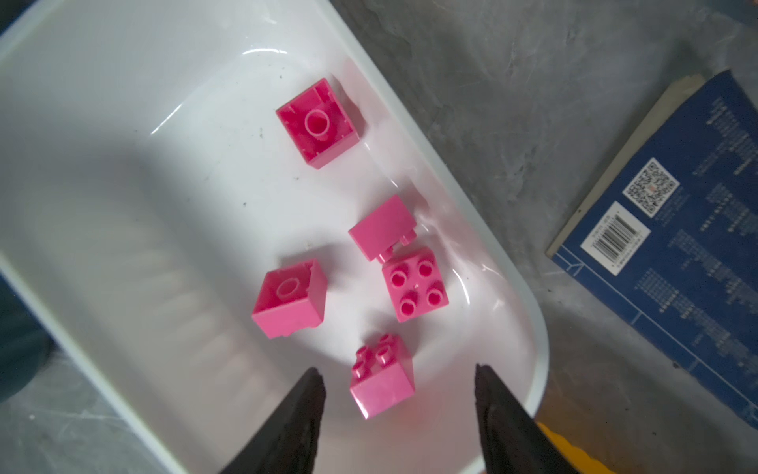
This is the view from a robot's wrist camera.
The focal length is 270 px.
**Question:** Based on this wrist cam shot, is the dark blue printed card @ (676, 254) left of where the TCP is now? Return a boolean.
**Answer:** False

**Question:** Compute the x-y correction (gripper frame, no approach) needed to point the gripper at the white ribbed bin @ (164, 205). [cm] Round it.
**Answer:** In the end effector's frame, pointing the fingers straight at the white ribbed bin @ (164, 205) calls for a shift of 14 cm left and 3 cm up.

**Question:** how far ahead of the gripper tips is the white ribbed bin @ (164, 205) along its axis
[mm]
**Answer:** The white ribbed bin @ (164, 205): 88 mm.

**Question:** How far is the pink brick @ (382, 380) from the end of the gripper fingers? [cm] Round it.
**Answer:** The gap is 6 cm.

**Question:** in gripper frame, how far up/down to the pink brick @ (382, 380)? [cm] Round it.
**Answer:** The TCP, moving up or down in the end effector's frame to center on the pink brick @ (382, 380), needs to go 5 cm down.

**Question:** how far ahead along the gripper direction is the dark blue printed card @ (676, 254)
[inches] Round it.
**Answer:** The dark blue printed card @ (676, 254) is 3 in ahead.

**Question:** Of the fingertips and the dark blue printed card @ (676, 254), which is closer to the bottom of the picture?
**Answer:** The fingertips are closer to the bottom edge than the dark blue printed card @ (676, 254).

